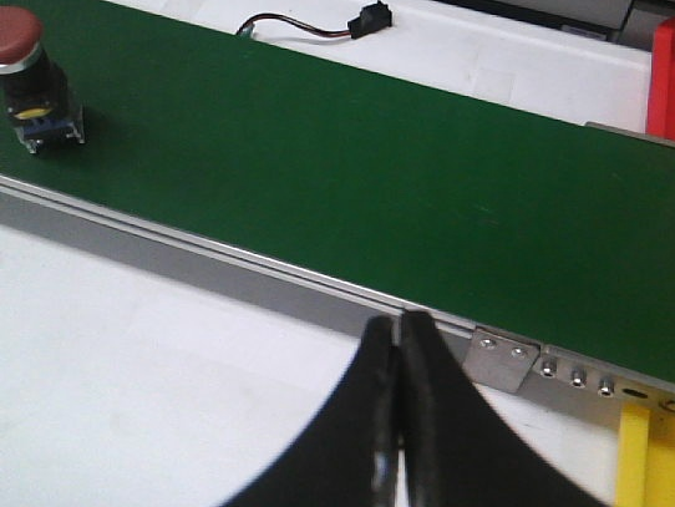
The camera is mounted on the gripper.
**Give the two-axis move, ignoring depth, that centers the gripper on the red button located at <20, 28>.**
Left: 18.5cm, up: 4.2cm

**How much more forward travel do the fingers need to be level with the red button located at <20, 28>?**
Approx. 20.8cm

